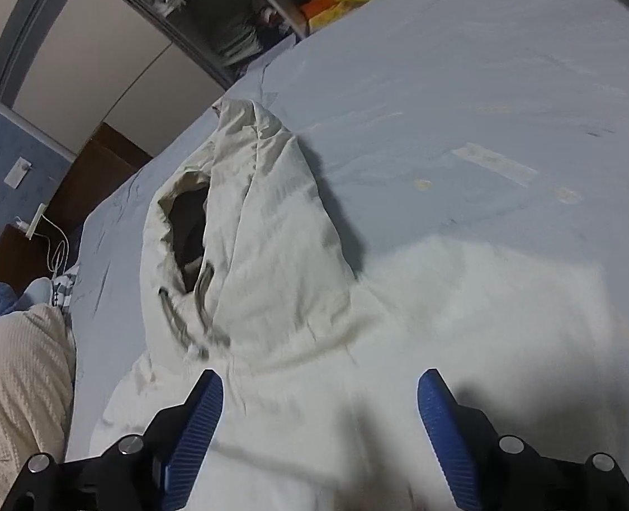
The camera depth at the hood at pixel column 240, row 206 is 27.9 cm.
The jacket at pixel column 302, row 385 is at a depth of 22.9 cm.
From where the picture was taken, point column 241, row 86 is about 71.7 cm away.
Measured from the camera, point column 160, row 276 is 32.5 cm away.
The Euclidean distance from point column 416, row 284 to the hood at pixel column 240, row 206 measures 15.6 cm.
The segment joining point column 160, row 276 and the jacket at pixel column 302, row 385 has a length of 19.0 cm.
